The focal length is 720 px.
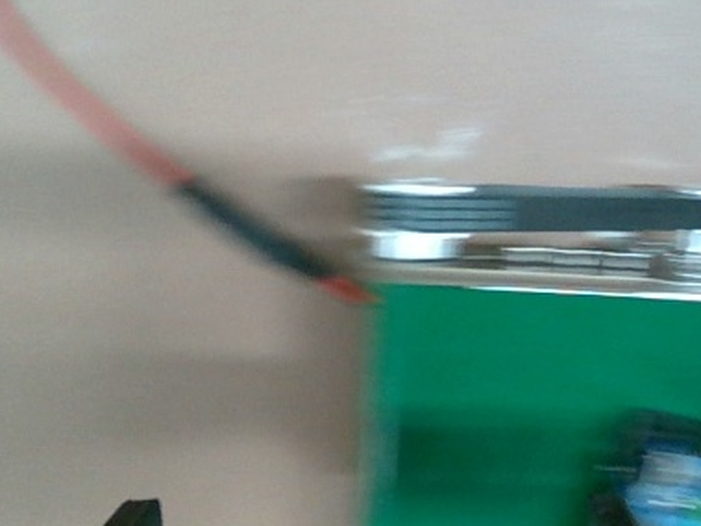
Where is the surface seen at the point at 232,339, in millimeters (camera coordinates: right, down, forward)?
(-43, 29, 275)

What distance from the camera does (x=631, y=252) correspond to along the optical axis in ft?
0.683

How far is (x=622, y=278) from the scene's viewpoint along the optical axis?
20.1 centimetres

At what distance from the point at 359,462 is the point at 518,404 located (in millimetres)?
100

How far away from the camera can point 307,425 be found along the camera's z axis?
0.283 metres

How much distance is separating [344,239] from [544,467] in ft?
0.347

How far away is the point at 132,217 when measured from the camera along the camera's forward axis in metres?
0.264

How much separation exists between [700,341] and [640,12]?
119 mm

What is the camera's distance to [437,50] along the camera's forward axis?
0.245 meters

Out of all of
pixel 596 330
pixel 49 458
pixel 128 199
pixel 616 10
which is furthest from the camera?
pixel 49 458

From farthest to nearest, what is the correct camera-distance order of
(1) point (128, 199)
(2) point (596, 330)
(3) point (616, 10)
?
(1) point (128, 199) → (3) point (616, 10) → (2) point (596, 330)

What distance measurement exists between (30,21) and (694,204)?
0.225 meters

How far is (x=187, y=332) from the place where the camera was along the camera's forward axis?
275 millimetres

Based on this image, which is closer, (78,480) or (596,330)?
(596,330)

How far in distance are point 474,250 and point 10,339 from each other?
7.06 inches

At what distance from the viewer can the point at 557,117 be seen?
0.820 feet

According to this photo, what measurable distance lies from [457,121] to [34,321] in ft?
0.560

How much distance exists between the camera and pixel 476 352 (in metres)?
0.202

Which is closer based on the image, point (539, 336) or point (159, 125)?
point (539, 336)

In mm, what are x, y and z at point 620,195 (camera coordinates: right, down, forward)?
(81, -20, 208)

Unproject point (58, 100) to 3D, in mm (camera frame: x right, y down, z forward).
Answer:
(-99, -56, 254)

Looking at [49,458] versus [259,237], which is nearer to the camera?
[259,237]

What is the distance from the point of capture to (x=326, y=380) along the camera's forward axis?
0.278 metres
